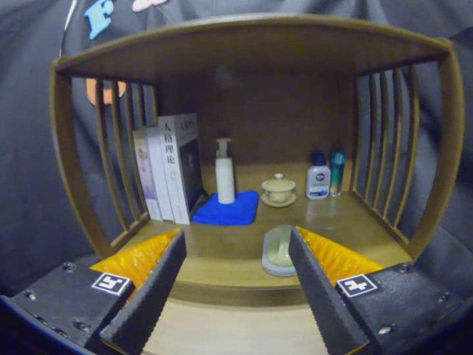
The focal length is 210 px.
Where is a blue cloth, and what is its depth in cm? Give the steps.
Position in the image: (215, 214)
Edge pixels: (197, 210), (257, 207)
Span in pixels = sqrt((257 - 197)^2 + (210 - 207)^2) = 60 px
Physical span: about 13.9 cm
Distance from the camera = focal length * physical span / span in pixels = 210 * 13.9 / 60 = 48.6 cm
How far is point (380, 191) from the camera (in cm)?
38.7
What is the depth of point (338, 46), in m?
0.250
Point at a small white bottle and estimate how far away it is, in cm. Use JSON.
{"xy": [317, 189], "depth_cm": 51.8}
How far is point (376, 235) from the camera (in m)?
0.323
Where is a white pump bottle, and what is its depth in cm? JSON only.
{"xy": [224, 168], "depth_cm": 51.4}
